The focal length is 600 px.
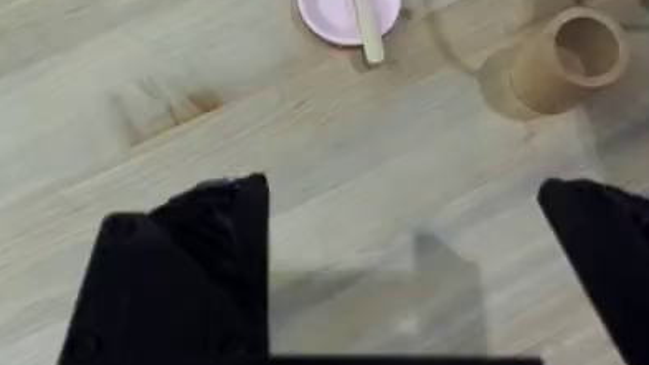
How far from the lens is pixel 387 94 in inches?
17.97

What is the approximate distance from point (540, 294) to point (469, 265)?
52 mm

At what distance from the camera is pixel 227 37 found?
0.452m

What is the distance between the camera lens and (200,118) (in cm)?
43.7

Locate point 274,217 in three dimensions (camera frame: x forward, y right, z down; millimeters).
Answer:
(427, -36, 25)

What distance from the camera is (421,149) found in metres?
0.451

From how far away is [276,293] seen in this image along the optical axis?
41.9 centimetres

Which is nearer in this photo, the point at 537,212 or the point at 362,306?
the point at 362,306

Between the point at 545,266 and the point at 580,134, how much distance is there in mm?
104

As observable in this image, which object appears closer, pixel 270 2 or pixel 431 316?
pixel 431 316

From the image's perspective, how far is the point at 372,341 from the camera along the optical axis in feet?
1.380

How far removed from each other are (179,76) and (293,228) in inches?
5.60

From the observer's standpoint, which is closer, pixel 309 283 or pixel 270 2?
pixel 309 283

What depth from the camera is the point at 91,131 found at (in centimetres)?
42.5

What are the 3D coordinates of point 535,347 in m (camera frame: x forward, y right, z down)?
(0.432, 0.143, 0.112)

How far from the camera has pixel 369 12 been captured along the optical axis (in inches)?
17.91

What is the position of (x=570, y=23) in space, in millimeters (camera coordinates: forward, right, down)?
(428, 169, -110)

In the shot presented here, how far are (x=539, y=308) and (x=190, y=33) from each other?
321 mm

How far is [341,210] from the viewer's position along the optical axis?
43.5cm

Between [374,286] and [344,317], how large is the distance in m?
0.030

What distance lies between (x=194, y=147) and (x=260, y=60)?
0.276 ft
